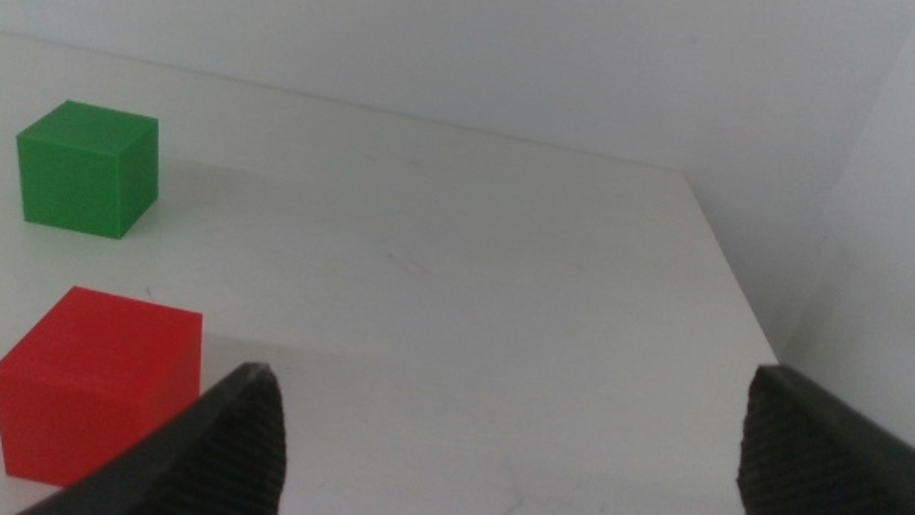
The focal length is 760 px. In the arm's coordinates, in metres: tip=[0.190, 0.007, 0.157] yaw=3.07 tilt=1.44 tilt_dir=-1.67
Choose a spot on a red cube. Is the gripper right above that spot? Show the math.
Red cube: pixel (98, 377)
Spot straight below the gripper: below the image
Gap right in the image ~ -0.113 m
Gap up in the image ~ 0.114 m
Image right, in the arm's axes = (cos(yaw), sin(yaw)) = (cos(3.07), sin(3.07)) = (-0.997, 0.072)
Image up, in the arm's axes = (-sin(yaw), cos(yaw)) = (-0.072, -0.997)
Move = gap right * image right + gap up * image up = -0.113 * (-0.997, 0.072) + 0.114 * (-0.072, -0.997) = (0.104, -0.122) m
New position = tip + move = (0.190, 0.007) + (0.104, -0.122) = (0.294, -0.115) m
Distance to move = sqrt(0.104**2 + (-0.122)**2) = 0.160 m
Lined up (within 0.02 m)? 0.160 >= 0.02, so no
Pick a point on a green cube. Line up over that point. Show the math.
Green cube: pixel (86, 166)
Spot straight below the gripper: below the image
Gap right in the image ~ -0.188 m
Gap up in the image ~ 0.274 m
Image right, in the arm's axes = (cos(yaw), sin(yaw)) = (cos(3.07), sin(3.07)) = (-0.997, 0.072)
Image up, in the arm's axes = (-sin(yaw), cos(yaw)) = (-0.072, -0.997)
Move = gap right * image right + gap up * image up = -0.188 * (-0.997, 0.072) + 0.274 * (-0.072, -0.997) = (0.168, -0.287) m
New position = tip + move = (0.190, 0.007) + (0.168, -0.287) = (0.358, -0.280) m
Distance to move = sqrt(0.168**2 + (-0.287)**2) = 0.333 m
Lined up before the move (within 0.02 m)? 0.333 >= 0.02, so no
